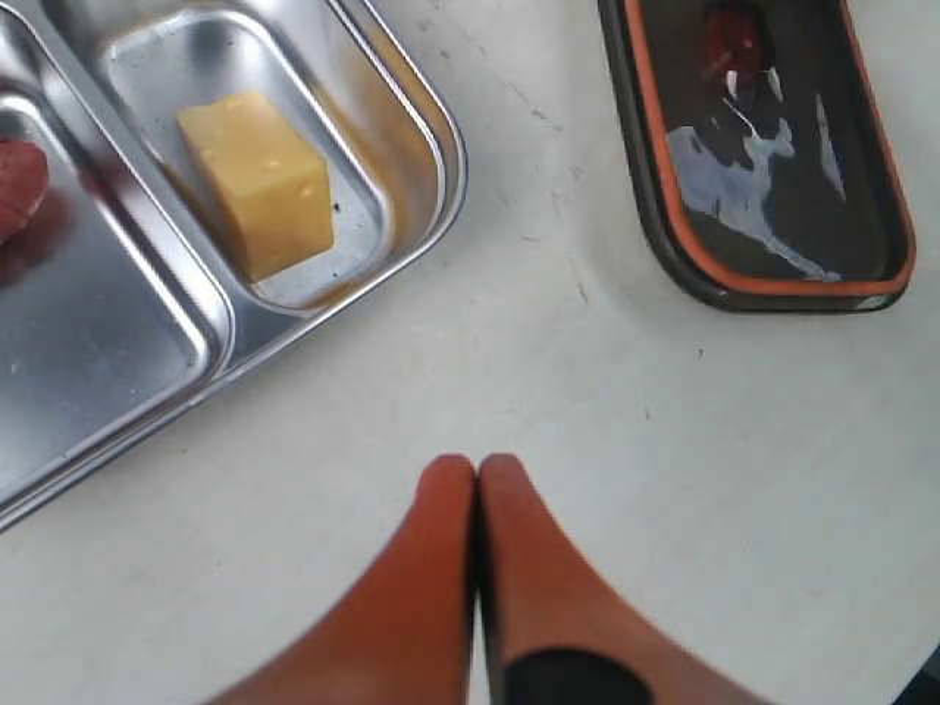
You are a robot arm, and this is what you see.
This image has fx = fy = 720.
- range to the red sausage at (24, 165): 9 in.
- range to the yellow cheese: 9 in.
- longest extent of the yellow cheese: 3 in.
